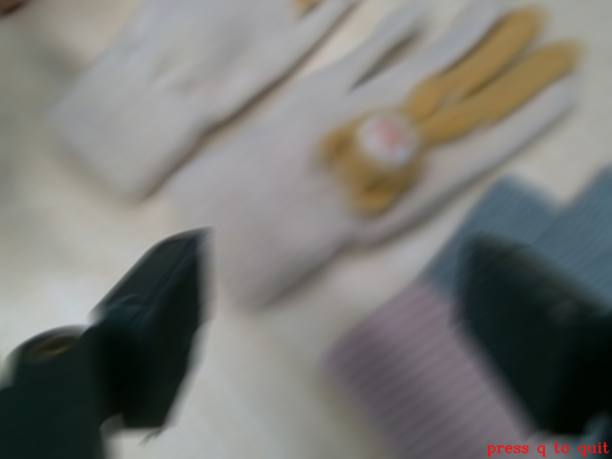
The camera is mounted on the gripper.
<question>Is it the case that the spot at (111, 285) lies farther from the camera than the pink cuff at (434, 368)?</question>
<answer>yep</answer>
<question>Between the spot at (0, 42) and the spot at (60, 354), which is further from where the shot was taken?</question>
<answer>the spot at (0, 42)</answer>
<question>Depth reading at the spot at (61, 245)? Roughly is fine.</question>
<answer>198 millimetres</answer>
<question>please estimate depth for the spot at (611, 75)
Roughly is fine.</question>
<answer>206 millimetres</answer>
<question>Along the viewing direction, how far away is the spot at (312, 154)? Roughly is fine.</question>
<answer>191 millimetres</answer>
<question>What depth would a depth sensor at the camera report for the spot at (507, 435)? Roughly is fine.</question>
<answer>138 millimetres</answer>
